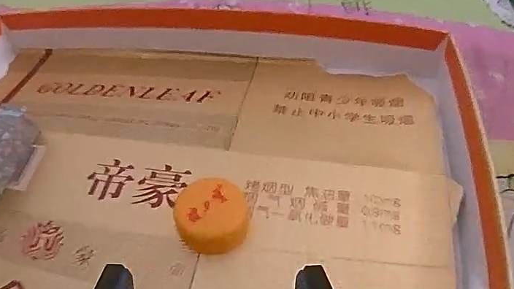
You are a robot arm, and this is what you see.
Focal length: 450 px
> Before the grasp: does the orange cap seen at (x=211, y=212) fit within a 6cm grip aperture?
yes
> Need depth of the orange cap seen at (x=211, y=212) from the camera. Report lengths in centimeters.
That's 17.3cm.
